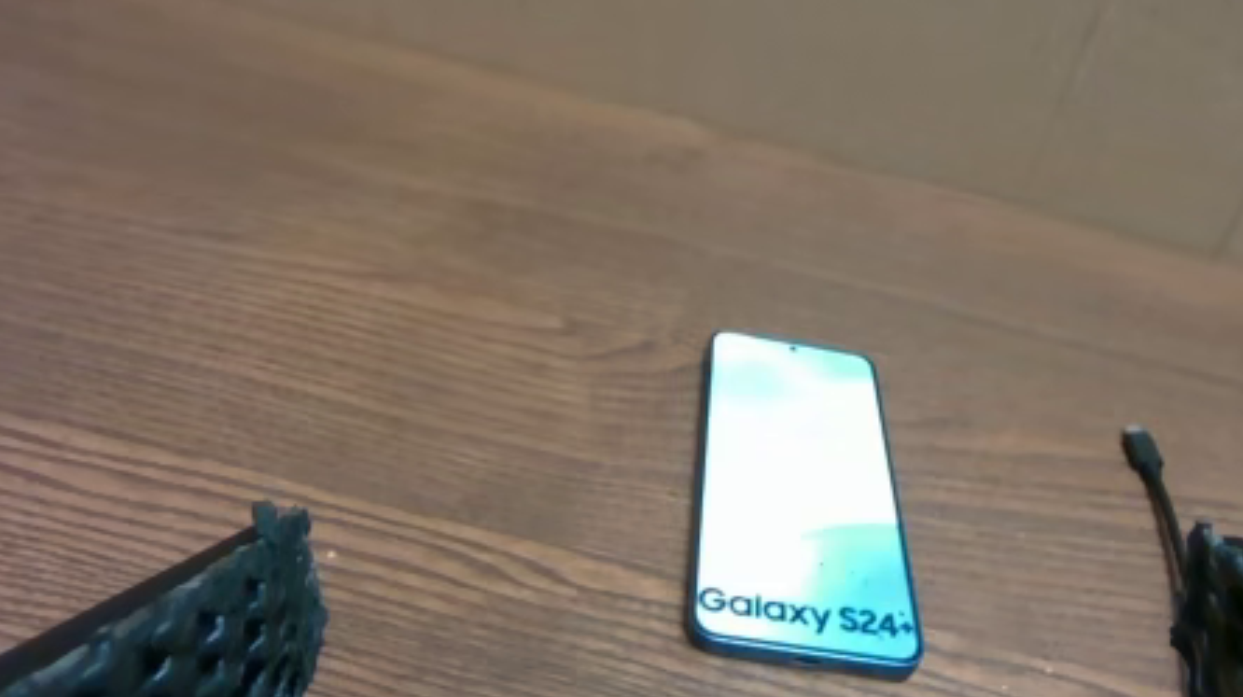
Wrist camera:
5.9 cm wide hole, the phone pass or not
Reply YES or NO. NO
